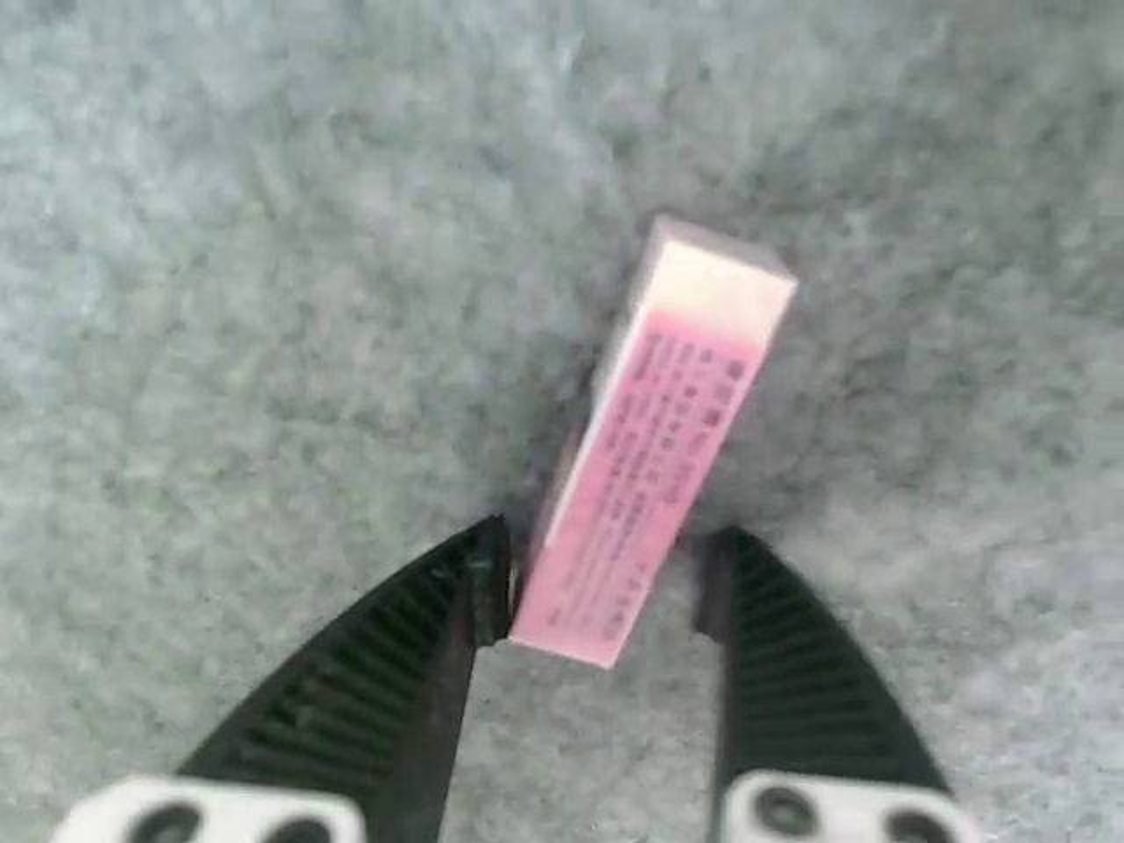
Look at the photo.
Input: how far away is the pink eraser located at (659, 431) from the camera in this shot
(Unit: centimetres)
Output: Somewhere near 10.0 cm.
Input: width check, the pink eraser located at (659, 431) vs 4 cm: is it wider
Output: No
